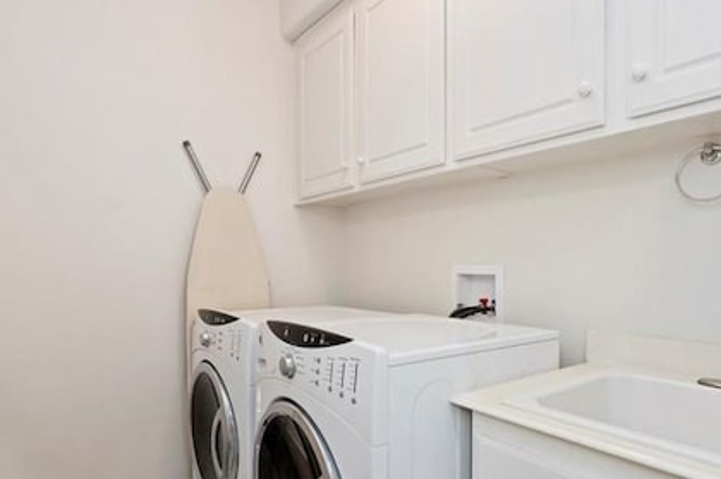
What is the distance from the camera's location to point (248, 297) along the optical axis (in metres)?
2.34

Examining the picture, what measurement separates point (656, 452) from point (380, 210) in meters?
1.80

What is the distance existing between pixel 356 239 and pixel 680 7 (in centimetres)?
186

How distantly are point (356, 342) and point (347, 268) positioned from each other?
155 cm

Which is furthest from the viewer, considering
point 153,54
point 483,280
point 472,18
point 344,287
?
point 344,287

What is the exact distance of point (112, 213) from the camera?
2141 millimetres

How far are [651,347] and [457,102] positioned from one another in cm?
93

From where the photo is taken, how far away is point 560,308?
1.56m

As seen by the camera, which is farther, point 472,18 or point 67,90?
point 67,90

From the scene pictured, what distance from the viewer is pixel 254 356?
5.14 feet

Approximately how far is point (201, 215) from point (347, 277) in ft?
2.69

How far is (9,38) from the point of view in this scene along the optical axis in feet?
6.45

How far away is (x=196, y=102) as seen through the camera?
2.33m

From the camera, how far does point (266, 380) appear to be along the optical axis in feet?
4.81

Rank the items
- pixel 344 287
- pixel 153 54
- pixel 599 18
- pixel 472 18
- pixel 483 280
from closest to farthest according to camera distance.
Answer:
pixel 599 18, pixel 472 18, pixel 483 280, pixel 153 54, pixel 344 287

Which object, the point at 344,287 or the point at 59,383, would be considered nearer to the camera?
the point at 59,383

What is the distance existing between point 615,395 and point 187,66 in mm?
2166

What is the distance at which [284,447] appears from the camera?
1.39 m

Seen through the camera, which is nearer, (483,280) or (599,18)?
(599,18)

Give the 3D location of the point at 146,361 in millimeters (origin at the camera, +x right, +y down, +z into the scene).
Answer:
(-891, 518, 2189)

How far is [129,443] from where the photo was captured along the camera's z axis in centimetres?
215

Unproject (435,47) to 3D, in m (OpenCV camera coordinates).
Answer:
(0.26, -0.64, 1.62)

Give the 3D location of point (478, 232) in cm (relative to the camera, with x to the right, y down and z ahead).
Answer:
(47, -3, 187)
